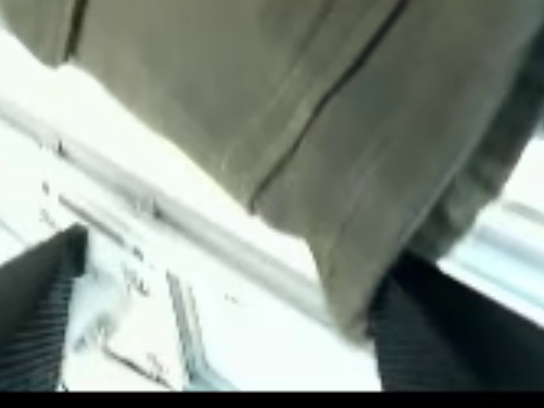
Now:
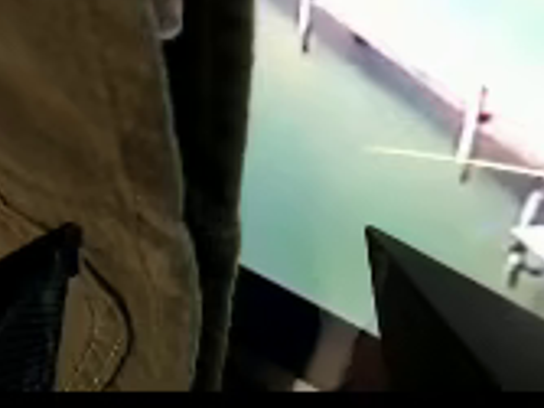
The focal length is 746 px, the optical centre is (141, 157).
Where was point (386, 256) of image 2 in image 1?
on the gripper
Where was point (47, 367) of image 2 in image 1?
on the gripper
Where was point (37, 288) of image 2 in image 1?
on the gripper
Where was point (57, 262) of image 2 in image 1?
on the gripper
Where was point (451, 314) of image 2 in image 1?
on the gripper
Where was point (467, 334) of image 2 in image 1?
on the gripper
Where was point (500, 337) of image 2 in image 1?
on the gripper
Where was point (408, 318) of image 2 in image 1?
on the gripper
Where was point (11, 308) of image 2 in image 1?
on the gripper
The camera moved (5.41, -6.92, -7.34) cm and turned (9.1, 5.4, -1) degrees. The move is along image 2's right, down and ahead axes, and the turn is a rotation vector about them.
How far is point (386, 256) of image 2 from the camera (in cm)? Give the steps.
Same point in image 1: it moves with the camera, so can't triangulate
Depth ≈ 14.8 cm
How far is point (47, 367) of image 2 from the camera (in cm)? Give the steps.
Same point in image 1: it moves with the camera, so can't triangulate
Depth ≈ 15.1 cm
